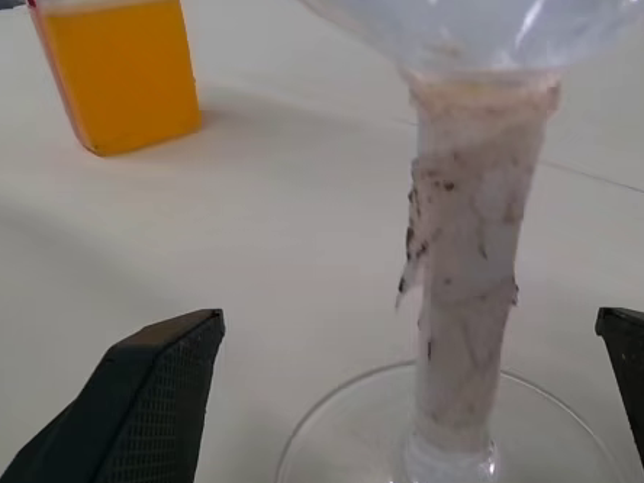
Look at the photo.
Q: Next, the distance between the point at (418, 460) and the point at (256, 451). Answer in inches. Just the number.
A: 1.2
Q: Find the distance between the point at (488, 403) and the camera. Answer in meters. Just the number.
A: 0.094
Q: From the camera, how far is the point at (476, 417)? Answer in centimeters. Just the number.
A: 9.5
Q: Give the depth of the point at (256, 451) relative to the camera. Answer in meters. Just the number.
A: 0.110
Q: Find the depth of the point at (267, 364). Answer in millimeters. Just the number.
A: 127
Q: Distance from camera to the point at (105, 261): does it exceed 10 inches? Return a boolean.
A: false
